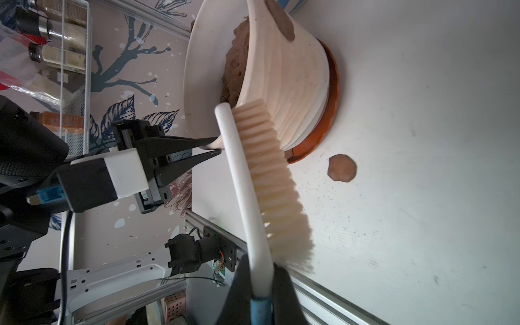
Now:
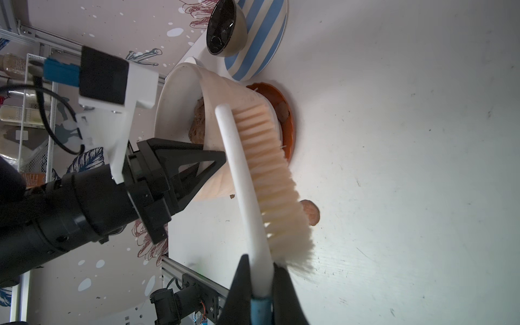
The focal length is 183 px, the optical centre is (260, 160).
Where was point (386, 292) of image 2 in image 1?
[430, 257]
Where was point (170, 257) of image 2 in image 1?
[193, 210]
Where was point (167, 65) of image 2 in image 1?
[196, 16]
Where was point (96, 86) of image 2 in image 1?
moved
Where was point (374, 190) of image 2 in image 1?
[434, 140]
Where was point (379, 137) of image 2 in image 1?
[452, 72]
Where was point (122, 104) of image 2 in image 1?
moved
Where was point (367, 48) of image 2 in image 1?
out of view
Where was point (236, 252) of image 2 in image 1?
hidden
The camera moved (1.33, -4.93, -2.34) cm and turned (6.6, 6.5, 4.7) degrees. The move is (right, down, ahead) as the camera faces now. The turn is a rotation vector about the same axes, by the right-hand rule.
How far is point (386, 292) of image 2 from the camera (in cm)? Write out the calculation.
Same point in image 1: (430, 257)
Lens distortion: small, but non-square pixels can throw off triangulation
Estimated depth ≈ 23.8 cm
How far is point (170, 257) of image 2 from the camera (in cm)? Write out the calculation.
Same point in image 1: (193, 210)
Lens distortion: small, but non-square pixels can throw off triangulation
Estimated depth ≈ 71.7 cm
